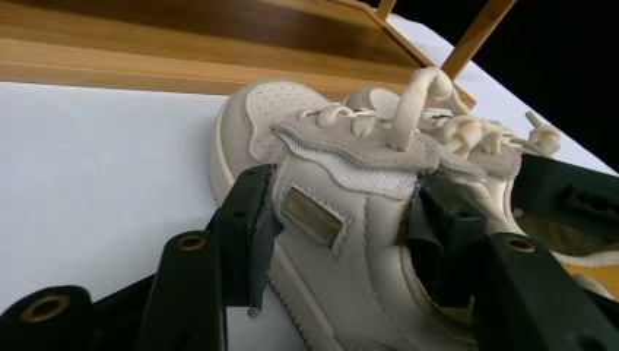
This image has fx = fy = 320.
Camera distance of point [365, 291], in centimeters? A rough figure will do. Spell it out.
nine centimetres
Camera distance of point [270, 299], in centimeters? A rough figure will do. Spell it out.
twelve centimetres
Camera distance of point [402, 138], in centimeters? A rough figure will do. Spell it out.
nine centimetres
Camera distance of point [516, 246], in centimeters? A rough figure will do. Spell it out.
seven centimetres
Camera distance of point [102, 263], in centimeters? A rough figure will do. Spell it out.
eleven centimetres
